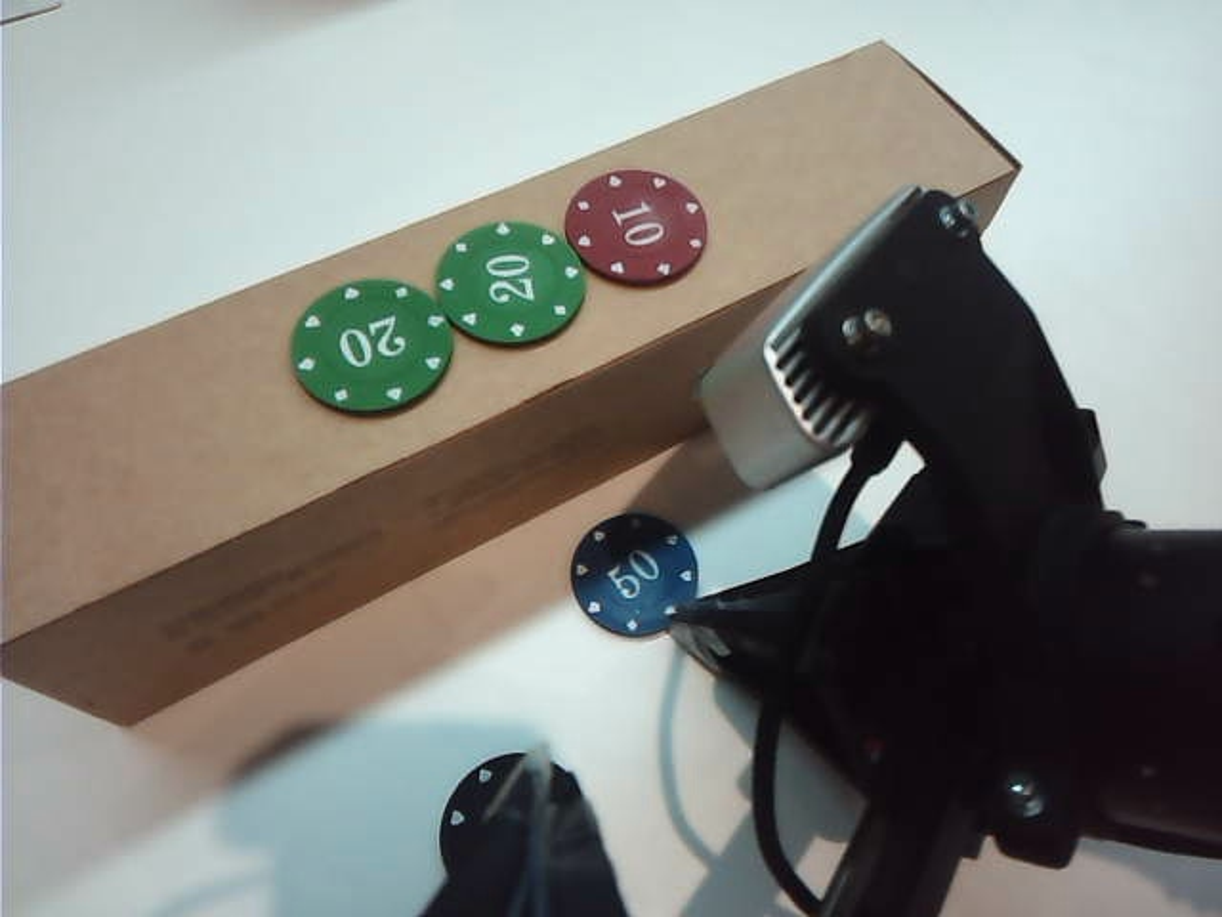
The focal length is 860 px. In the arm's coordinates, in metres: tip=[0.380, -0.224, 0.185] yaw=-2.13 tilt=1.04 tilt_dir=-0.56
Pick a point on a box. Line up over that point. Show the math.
Box: at (228, 419)
Spot straight below the gripper: (584, 906)
Gap right in the image ≈ -0.085 m
Gap up in the image ≈ 0.096 m
Image right, in the arm's axes = (cos(yaw), sin(yaw)) = (cos(-2.13), sin(-2.13)) = (-0.531, -0.848)
Image up, in the arm's axes = (-sin(yaw), cos(yaw)) = (0.848, -0.531)
Move = gap right · image right + gap up · image up = -0.085 · (-0.531, -0.848) + 0.096 · (0.848, -0.531) = (0.127, 0.021) m
Goal = tip + move = (0.380, -0.224) + (0.127, 0.021) = (0.507, -0.203) m
Distance to move = √(0.127² + 0.021²) = 0.129 m
Lined up before moving (within 0.02 m)? 0.129 ≥ 0.02, so no
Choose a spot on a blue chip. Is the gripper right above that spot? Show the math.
Blue chip: at (634, 575)
Spot straight below the gripper: (584, 906)
Gap right in the image ≈ 0.012 m
Gap up in the image ≈ 0.088 m
Image right, in the arm's axes = (cos(yaw), sin(yaw)) = (cos(-2.13), sin(-2.13)) = (-0.531, -0.848)
Image up, in the arm's axes = (-sin(yaw), cos(yaw)) = (0.848, -0.531)
Move = gap right · image right + gap up · image up = 0.012 · (-0.531, -0.848) + 0.088 · (0.848, -0.531) = (0.068, -0.057) m
Goal = tip + move = (0.380, -0.224) + (0.068, -0.057) = (0.448, -0.281) m
Distance to move = √(0.068² + (-0.057)²) = 0.089 m
Lined up (within 0.02 m)? 0.089 ≥ 0.02, so no
